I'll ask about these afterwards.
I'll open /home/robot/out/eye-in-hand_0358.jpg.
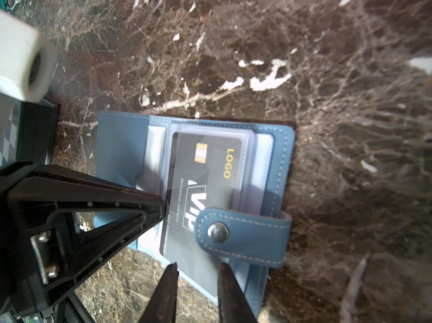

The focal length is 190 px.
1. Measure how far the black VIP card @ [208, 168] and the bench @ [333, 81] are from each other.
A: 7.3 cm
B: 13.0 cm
A
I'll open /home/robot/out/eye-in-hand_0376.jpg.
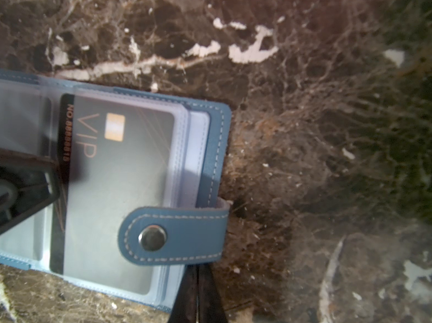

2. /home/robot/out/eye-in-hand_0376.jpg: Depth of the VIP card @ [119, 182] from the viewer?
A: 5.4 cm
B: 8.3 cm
B
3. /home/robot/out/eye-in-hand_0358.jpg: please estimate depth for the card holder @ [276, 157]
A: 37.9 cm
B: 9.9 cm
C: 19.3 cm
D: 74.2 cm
B
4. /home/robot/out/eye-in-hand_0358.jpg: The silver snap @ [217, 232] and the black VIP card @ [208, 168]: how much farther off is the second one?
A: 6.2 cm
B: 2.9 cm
B
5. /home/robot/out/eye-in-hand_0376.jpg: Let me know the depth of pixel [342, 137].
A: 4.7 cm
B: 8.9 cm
B
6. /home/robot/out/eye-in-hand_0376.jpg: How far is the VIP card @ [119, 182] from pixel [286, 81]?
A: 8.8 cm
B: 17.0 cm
A
